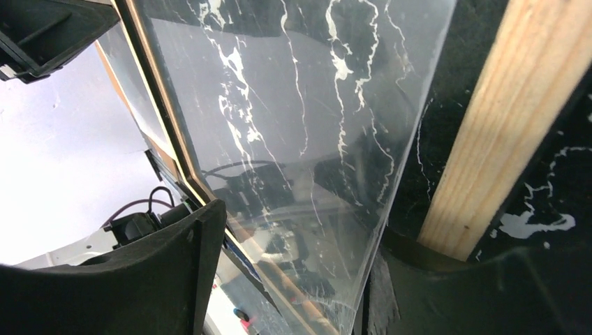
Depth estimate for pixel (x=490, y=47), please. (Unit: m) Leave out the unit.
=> 0.076
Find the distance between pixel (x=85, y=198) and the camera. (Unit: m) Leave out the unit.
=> 0.727
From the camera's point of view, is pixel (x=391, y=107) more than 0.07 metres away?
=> Yes
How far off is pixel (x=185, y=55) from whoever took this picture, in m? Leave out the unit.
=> 0.244
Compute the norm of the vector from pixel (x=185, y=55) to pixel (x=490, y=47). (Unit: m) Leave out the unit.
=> 0.227
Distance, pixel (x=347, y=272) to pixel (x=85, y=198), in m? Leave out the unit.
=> 0.758
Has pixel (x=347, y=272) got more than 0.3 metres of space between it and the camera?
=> No
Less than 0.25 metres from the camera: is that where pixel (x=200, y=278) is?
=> Yes
